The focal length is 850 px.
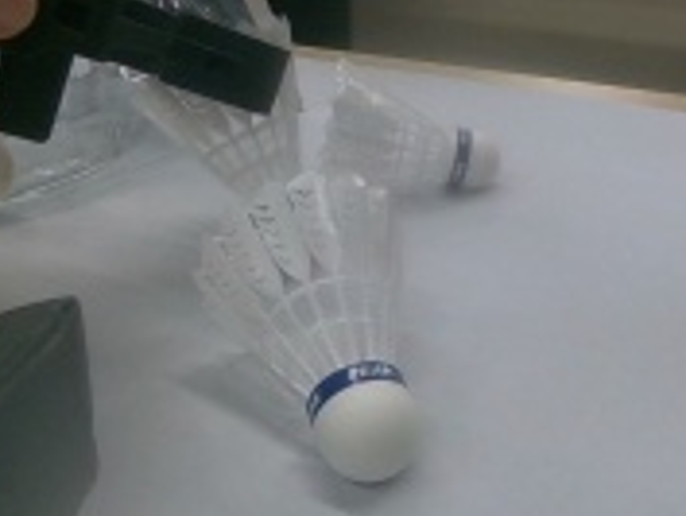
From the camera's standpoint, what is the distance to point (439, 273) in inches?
11.87

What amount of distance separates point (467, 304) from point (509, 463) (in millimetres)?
81

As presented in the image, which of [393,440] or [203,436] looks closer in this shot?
[393,440]

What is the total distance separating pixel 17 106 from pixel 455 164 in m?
0.18

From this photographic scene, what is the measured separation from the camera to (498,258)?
1.019 feet

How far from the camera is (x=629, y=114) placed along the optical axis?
446mm

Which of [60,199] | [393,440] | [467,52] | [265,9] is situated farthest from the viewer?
[467,52]

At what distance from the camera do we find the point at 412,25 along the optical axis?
185.7cm

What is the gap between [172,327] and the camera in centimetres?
28.3

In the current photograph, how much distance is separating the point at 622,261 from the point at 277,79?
13.7cm

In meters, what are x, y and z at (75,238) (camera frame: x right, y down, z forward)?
(-0.109, -0.008, 0.353)

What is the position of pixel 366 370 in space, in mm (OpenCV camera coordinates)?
(6, 27, 204)

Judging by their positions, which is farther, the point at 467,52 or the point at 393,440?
the point at 467,52

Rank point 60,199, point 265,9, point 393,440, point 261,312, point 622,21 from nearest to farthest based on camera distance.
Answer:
1. point 393,440
2. point 261,312
3. point 60,199
4. point 265,9
5. point 622,21

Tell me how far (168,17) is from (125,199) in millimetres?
153

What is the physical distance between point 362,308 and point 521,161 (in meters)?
0.21

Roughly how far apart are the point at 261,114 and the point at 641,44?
1.42 meters

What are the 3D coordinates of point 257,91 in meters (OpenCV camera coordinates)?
(-0.027, -0.054, 0.279)

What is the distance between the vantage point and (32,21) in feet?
0.74

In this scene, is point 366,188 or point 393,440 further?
point 366,188

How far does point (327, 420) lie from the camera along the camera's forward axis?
0.20 metres

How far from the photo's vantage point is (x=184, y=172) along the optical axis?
0.41m

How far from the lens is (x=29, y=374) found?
0.257 feet
